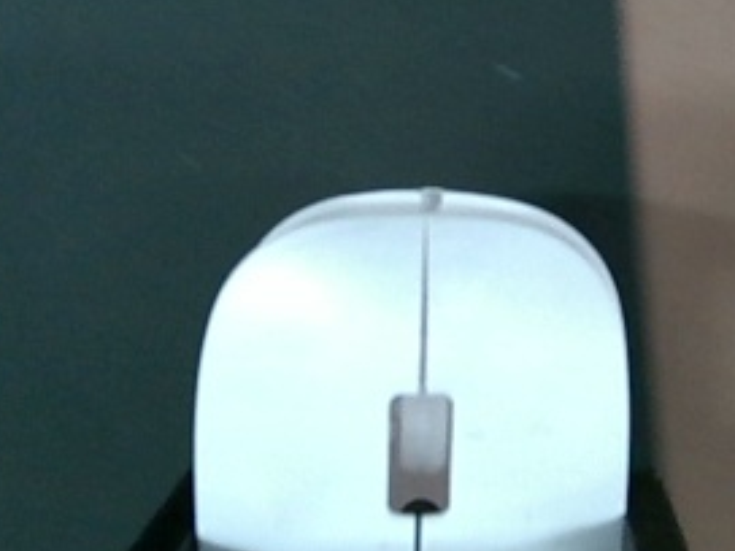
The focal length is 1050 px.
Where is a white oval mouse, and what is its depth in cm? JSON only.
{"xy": [409, 460], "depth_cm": 13.6}
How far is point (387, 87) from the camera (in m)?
0.182
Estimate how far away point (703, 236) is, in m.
0.179
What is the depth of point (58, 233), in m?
0.195
